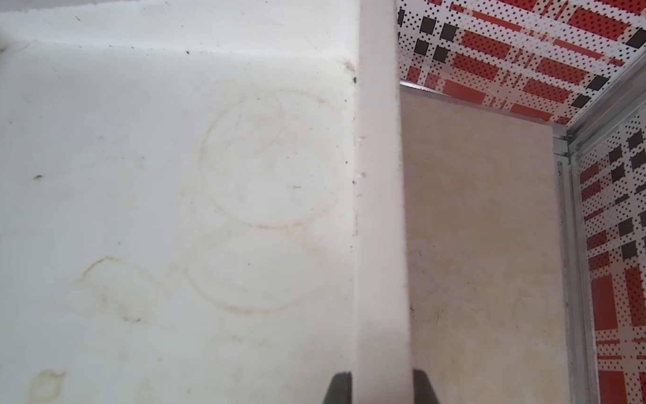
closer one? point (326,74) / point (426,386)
point (426,386)
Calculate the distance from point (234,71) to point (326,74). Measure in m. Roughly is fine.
around 0.04 metres
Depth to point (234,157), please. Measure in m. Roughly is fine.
around 0.14 metres
